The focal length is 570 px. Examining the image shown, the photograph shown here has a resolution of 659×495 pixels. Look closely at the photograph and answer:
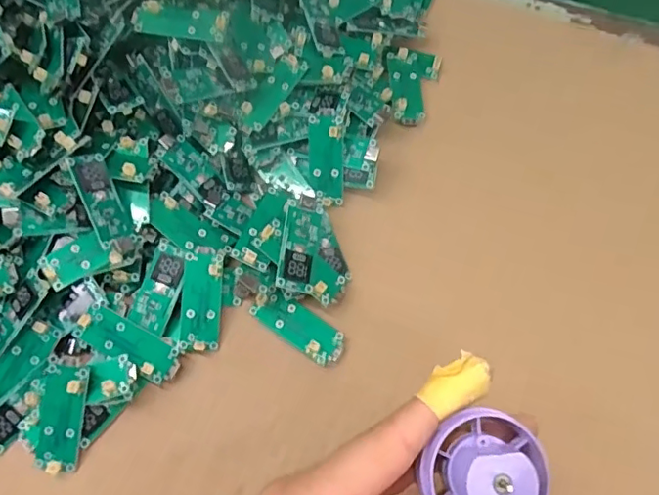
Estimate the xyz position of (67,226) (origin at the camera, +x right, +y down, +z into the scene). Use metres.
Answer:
(-0.131, -0.011, 0.284)

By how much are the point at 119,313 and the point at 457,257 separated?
0.178m

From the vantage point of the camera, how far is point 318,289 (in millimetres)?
279

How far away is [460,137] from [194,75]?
0.509 ft

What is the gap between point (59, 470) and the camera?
0.850ft

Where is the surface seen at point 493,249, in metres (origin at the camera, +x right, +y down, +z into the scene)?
(0.091, 0.001, 0.315)

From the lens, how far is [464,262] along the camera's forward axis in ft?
1.022

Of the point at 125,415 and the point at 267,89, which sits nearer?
the point at 125,415

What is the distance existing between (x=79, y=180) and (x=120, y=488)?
0.475ft

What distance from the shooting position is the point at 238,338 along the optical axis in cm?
28.6

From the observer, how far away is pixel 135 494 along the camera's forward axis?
0.843 feet

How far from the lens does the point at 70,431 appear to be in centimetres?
26.1

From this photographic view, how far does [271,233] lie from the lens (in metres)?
0.283

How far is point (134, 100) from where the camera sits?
0.985 ft

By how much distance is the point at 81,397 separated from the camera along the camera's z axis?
0.261 metres

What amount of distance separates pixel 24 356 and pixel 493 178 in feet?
0.867

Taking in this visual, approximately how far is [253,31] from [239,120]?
0.055 m

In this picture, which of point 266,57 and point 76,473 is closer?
point 76,473

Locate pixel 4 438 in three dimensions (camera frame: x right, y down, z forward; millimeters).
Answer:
(-152, 89, 266)

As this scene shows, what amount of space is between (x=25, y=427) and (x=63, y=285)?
0.224 feet

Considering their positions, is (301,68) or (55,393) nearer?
(55,393)
